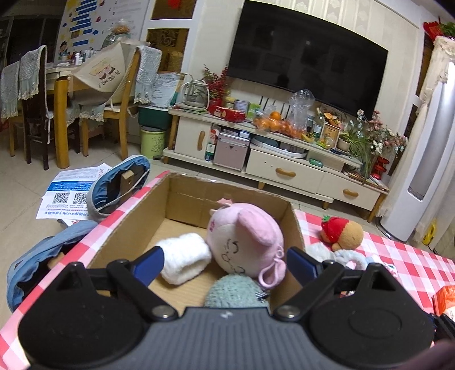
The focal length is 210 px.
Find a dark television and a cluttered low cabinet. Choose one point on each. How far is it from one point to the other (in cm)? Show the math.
Dark television: pixel (307, 74), depth ≈ 121.6 cm
Cluttered low cabinet: pixel (284, 171), depth ≈ 132.1 cm
Difference in the image plane ≈ 71.5 cm
Depth difference = 132.1 − 121.6 = 10.5 cm
Total distance = √(difference in the image plane² + depth difference²) = √(71.5² + 10.5²) = 72.3 cm
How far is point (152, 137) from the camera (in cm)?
141.5
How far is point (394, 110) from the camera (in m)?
1.186
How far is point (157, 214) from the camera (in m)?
0.320
